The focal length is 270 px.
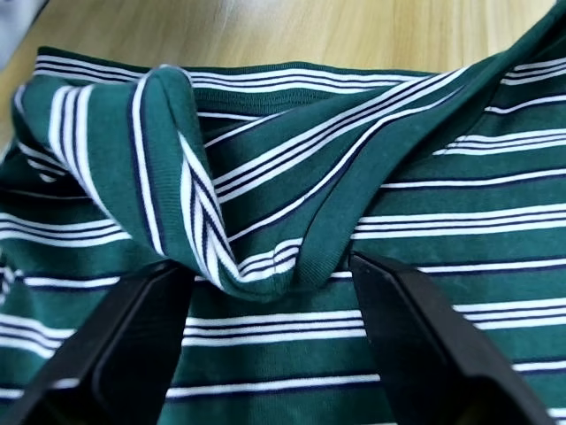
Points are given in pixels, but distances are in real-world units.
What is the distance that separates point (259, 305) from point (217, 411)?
38 mm

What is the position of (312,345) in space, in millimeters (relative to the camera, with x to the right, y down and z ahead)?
(11, 43, 99)

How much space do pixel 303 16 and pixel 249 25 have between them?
3.1 cm

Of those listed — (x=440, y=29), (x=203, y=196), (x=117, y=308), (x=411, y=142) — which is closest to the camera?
(x=117, y=308)

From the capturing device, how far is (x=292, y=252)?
100 mm

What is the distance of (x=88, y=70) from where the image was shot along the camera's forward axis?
13.1 cm

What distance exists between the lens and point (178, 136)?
0.084 meters

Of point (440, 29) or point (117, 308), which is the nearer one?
point (117, 308)

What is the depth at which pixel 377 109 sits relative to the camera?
0.401 feet

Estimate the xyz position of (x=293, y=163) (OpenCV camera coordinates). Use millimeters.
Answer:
(4, -28, 113)

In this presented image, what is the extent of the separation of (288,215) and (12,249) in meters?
0.103

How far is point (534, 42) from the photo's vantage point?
0.122 meters

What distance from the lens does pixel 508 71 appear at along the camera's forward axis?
12.5cm

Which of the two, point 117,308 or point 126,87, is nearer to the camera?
point 117,308

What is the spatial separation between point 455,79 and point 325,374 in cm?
14.2

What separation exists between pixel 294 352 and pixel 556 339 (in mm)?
101

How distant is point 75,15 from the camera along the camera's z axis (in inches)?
5.73

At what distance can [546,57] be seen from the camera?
0.129m

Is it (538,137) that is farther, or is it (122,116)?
(538,137)

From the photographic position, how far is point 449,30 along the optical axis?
0.151 metres

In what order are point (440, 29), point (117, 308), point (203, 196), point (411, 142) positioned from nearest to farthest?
point (117, 308)
point (203, 196)
point (411, 142)
point (440, 29)

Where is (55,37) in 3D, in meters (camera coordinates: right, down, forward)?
(-0.123, -0.103, 0.142)
